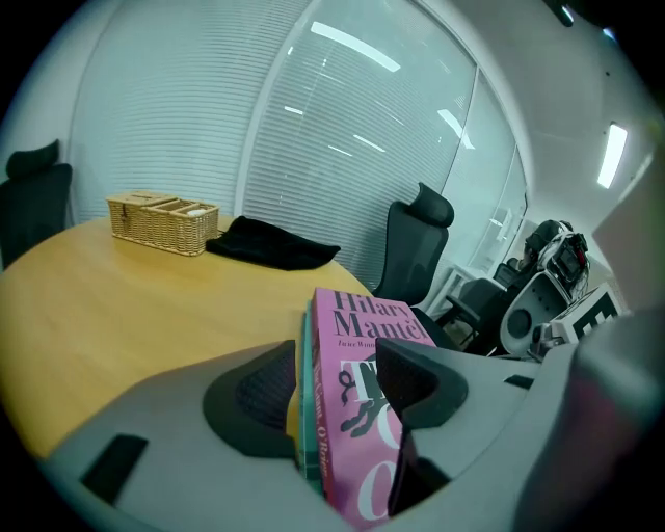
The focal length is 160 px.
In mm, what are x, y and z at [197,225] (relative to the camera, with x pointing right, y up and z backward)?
(-270, 78, -252)

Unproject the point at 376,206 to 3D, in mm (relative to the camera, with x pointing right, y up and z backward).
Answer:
(223, 305, -768)

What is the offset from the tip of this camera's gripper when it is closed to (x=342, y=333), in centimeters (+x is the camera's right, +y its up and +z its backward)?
(0.1, -1.6, -4.3)

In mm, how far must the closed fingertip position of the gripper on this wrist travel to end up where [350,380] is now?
40

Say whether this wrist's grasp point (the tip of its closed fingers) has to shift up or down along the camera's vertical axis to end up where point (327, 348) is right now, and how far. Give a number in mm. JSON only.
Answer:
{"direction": "down", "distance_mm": 23}

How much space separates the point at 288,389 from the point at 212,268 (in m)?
0.279

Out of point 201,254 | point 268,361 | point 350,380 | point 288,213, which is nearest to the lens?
point 268,361

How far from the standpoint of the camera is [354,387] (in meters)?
0.105

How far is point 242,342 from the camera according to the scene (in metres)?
0.166

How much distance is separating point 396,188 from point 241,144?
73.8 cm

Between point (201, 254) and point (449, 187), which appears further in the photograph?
point (449, 187)

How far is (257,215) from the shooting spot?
1.990ft

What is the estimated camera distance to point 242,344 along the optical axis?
0.536ft

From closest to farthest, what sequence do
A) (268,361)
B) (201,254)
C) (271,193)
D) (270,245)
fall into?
1. (268,361)
2. (201,254)
3. (270,245)
4. (271,193)

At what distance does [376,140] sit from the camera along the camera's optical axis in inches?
23.34

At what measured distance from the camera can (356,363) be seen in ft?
0.413

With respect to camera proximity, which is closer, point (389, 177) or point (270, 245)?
point (270, 245)

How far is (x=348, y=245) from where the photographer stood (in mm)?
835

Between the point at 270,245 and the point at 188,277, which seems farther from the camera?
the point at 270,245

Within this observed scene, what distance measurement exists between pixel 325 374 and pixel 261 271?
253 mm

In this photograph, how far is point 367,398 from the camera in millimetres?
100

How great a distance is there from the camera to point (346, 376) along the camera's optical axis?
4.39 inches

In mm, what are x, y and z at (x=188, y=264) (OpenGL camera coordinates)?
(-279, 1, -239)

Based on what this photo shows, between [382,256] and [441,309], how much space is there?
131.4cm

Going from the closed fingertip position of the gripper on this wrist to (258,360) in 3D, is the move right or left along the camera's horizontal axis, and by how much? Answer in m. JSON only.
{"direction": "left", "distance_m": 0.044}

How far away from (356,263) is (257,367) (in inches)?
34.61

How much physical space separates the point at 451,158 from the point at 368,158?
0.639 metres
